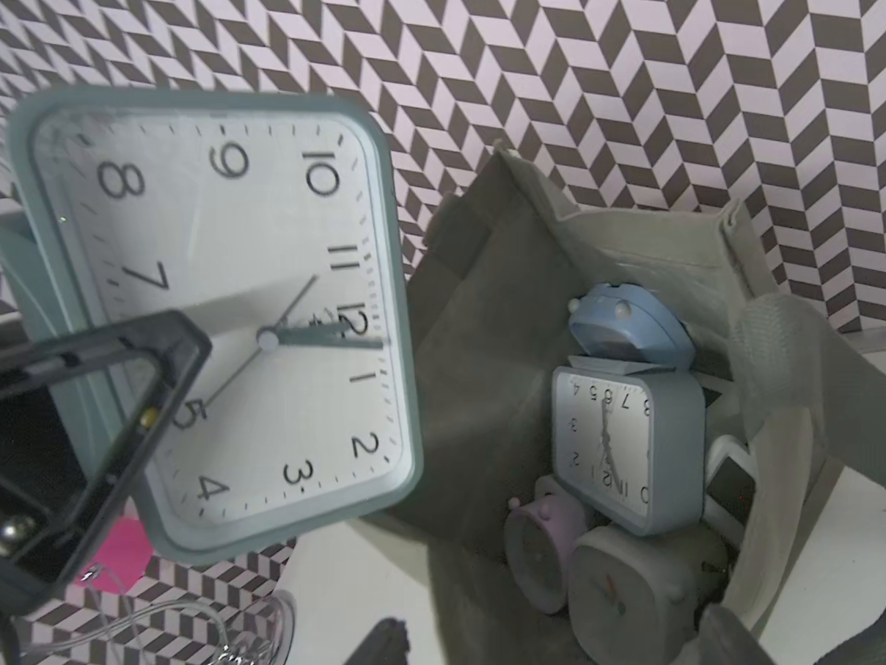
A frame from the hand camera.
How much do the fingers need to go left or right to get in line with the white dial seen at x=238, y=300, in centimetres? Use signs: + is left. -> 9.4
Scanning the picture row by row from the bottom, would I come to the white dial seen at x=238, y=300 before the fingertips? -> no
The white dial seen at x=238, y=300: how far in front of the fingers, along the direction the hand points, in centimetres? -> 10.1
